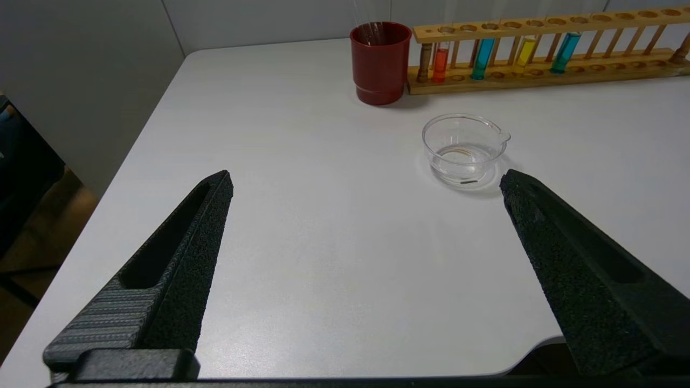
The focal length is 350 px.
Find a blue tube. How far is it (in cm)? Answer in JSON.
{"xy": [571, 39], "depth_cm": 46.2}
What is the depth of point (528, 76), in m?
0.49
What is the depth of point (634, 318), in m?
0.07
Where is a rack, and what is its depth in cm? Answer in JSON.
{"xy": [631, 63], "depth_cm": 49.9}
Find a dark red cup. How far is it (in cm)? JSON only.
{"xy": [379, 61], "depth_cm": 43.9}
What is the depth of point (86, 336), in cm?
6.5
